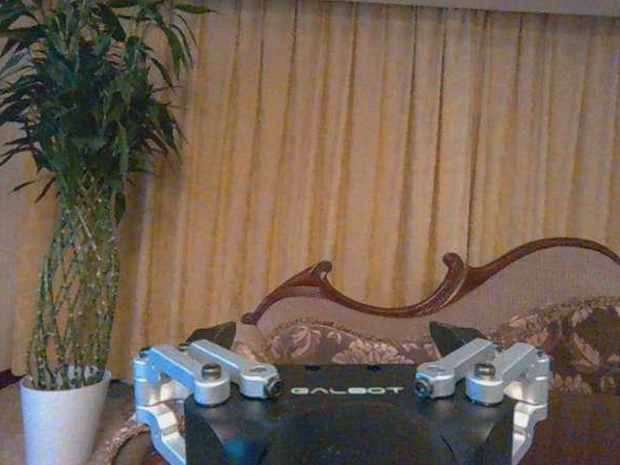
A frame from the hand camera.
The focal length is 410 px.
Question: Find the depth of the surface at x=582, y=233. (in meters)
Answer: The camera is 2.25 m from the surface at x=582, y=233.

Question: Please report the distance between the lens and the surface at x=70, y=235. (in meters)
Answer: I'd say 1.66 m.

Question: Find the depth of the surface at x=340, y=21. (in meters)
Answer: Close to 2.33 m.

